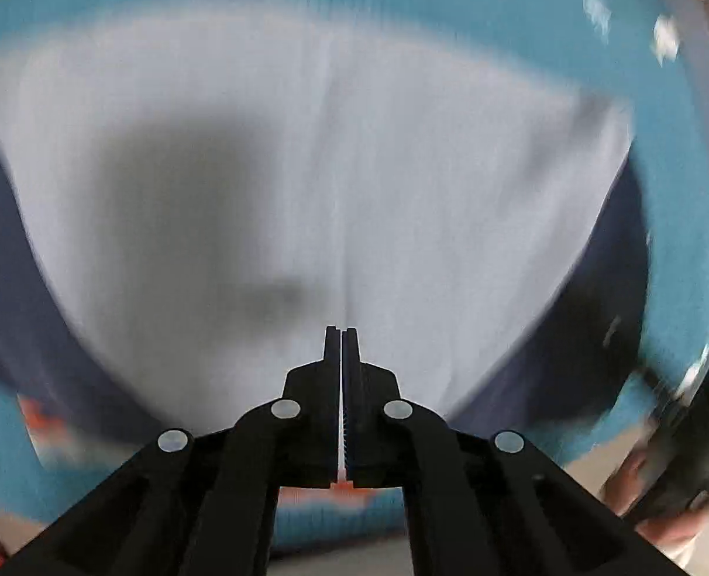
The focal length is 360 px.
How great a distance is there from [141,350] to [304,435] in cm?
15.9

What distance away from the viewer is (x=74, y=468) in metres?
0.177

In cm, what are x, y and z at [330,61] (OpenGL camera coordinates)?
(-1.4, 14.3, -19.5)

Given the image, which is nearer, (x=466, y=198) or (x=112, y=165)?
(x=112, y=165)

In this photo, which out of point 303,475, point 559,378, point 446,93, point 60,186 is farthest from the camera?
point 559,378

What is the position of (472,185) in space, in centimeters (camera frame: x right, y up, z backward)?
(8.0, 6.7, -22.7)

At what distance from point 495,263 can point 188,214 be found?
0.200 meters

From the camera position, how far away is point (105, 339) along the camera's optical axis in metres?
0.180

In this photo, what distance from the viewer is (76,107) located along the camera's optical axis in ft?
0.507

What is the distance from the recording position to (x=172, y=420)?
7.71 inches

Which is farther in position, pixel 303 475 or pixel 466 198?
pixel 466 198

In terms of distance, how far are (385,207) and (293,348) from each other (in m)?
0.102

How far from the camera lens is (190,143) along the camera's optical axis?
0.182 m

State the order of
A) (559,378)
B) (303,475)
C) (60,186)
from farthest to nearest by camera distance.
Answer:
(559,378)
(60,186)
(303,475)

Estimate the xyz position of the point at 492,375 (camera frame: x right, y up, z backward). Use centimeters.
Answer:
(10.1, -6.6, -24.6)

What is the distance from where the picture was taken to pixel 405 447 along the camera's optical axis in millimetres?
75

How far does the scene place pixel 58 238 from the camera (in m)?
0.164

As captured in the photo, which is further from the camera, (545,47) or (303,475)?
(545,47)

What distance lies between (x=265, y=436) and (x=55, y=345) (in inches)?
7.65

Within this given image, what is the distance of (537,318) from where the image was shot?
0.252 meters

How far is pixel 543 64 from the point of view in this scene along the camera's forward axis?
0.780 feet

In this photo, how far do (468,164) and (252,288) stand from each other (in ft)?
0.529

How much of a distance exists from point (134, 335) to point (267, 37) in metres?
0.203
